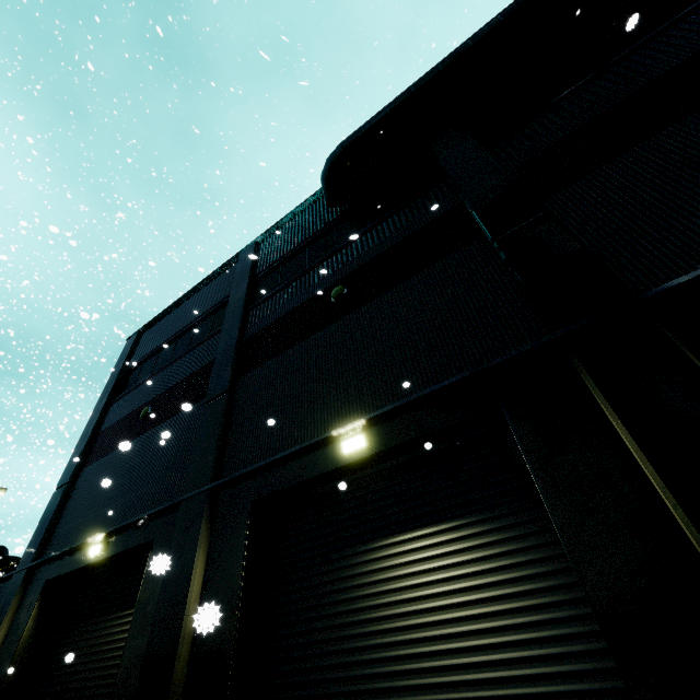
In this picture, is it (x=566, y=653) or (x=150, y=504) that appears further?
(x=150, y=504)

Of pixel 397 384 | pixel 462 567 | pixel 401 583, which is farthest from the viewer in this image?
pixel 397 384

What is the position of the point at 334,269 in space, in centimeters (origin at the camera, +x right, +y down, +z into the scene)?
(-44, -221, 962)

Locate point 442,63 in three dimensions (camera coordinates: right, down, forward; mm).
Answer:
(2492, -7712, 9438)

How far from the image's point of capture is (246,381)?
9.17m

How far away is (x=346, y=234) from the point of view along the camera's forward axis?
10570 mm

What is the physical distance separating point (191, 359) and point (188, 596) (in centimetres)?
760

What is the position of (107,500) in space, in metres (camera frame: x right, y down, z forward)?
(-7.01, 4.35, 10.13)

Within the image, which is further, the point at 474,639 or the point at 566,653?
the point at 474,639

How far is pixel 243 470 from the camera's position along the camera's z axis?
22.8 feet

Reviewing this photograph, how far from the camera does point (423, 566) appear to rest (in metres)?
4.69

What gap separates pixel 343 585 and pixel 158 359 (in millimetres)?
12434

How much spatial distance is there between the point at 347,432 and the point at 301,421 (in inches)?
55.0

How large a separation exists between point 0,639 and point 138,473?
5347mm

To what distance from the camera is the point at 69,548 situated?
369 inches

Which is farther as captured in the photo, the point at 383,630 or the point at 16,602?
the point at 16,602

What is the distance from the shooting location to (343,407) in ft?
21.7

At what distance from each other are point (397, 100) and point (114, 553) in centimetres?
1406

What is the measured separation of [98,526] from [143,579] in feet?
11.2

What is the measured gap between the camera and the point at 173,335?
47.4 ft

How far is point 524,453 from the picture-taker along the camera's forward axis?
4.39 metres

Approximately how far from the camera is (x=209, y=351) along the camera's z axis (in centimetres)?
1152

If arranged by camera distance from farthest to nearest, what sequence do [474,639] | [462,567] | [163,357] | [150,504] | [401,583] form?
[163,357], [150,504], [401,583], [462,567], [474,639]
